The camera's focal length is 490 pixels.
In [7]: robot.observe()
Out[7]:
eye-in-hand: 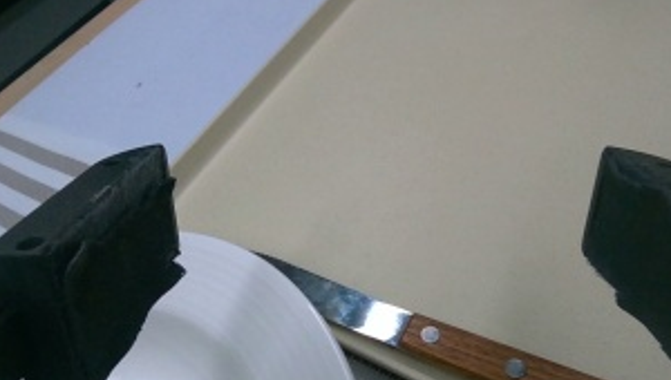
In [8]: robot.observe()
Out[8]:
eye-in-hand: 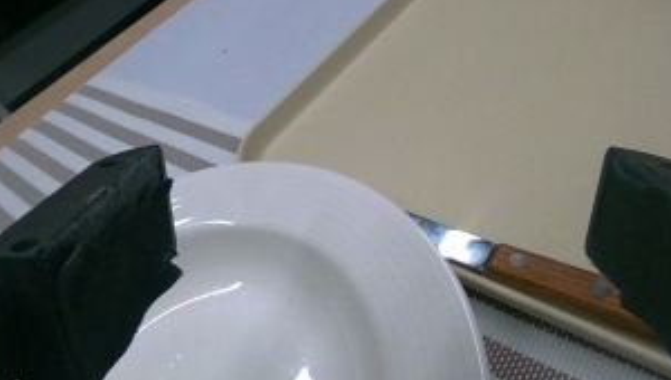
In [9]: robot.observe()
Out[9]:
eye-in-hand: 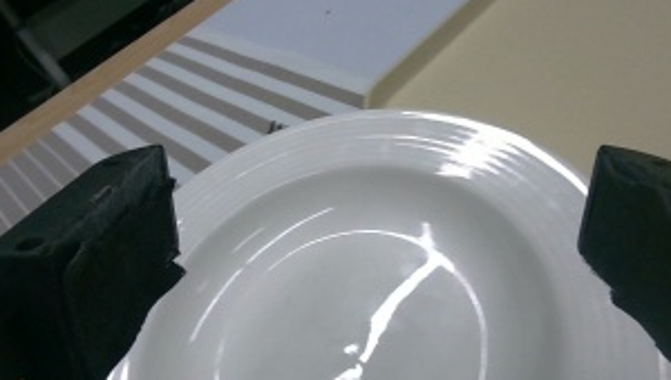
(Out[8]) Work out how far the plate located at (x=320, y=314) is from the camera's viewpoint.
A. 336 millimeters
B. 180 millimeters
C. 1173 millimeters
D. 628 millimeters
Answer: B
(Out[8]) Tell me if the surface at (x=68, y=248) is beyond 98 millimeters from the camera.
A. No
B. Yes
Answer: A
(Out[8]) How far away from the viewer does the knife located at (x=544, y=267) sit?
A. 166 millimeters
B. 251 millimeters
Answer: A
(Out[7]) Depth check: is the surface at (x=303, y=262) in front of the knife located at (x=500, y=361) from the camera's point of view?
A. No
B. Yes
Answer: A
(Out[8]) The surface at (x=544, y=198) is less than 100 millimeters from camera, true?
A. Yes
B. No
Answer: B
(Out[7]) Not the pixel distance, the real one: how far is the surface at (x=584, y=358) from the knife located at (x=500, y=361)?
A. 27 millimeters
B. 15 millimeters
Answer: A
